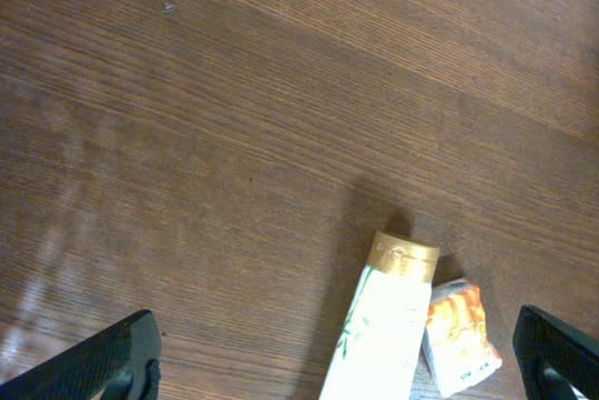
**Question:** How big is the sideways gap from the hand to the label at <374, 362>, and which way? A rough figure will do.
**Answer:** 1 inch to the right

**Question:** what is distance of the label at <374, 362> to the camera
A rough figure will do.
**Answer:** roughly 10 inches

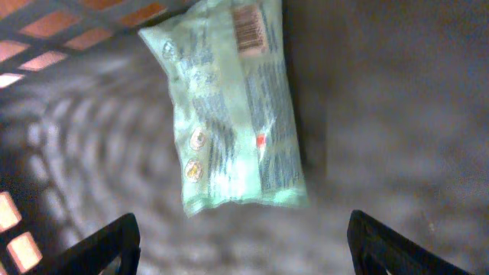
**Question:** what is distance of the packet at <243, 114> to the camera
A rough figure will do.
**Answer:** roughly 5 inches

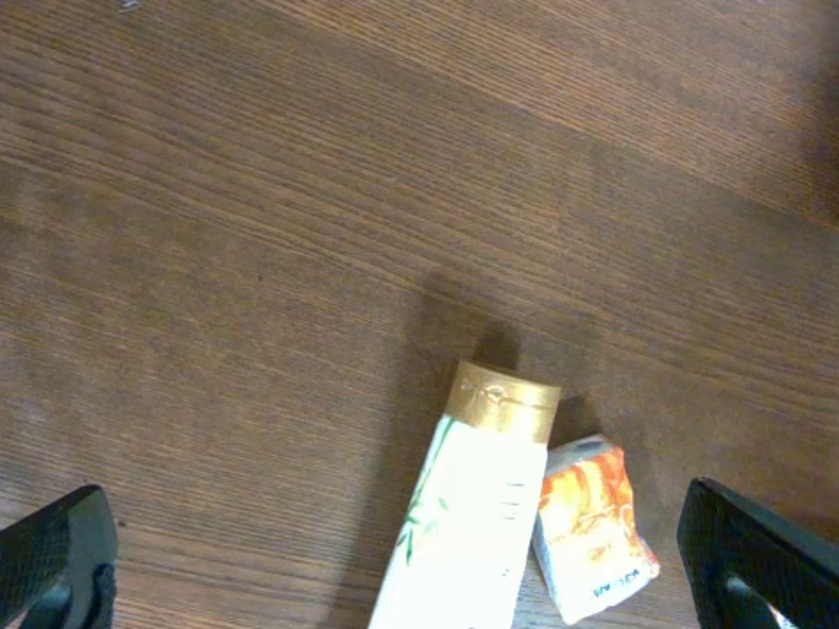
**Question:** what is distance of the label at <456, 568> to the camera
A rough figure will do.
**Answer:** roughly 10 inches

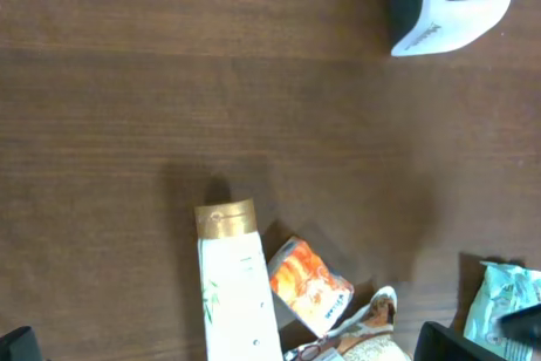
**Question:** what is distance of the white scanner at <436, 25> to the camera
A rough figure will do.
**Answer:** roughly 12 inches

